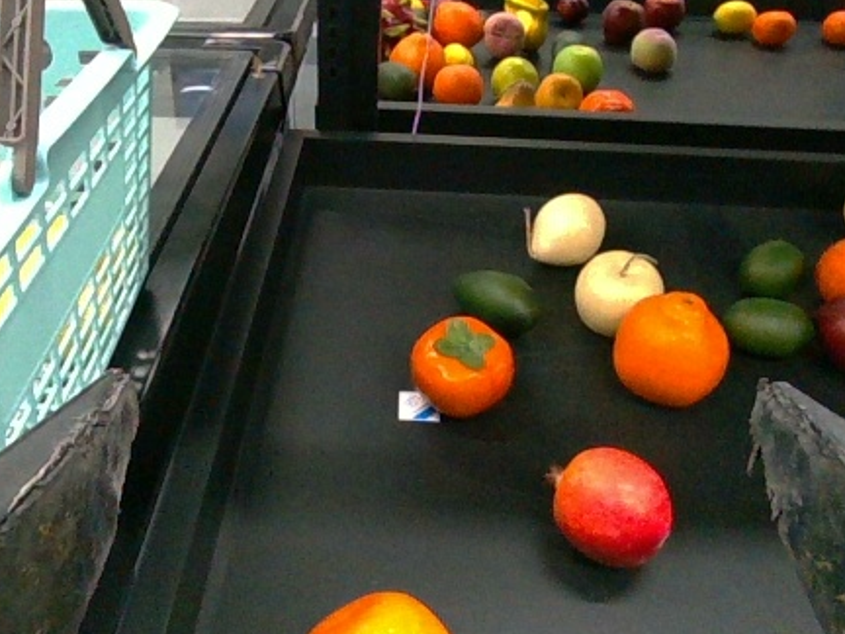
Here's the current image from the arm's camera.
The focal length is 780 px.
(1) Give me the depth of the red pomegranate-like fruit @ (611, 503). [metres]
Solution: 0.526 metres.
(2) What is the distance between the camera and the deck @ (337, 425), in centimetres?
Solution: 66.8 centimetres.
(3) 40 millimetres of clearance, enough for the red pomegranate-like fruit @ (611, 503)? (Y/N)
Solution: N.
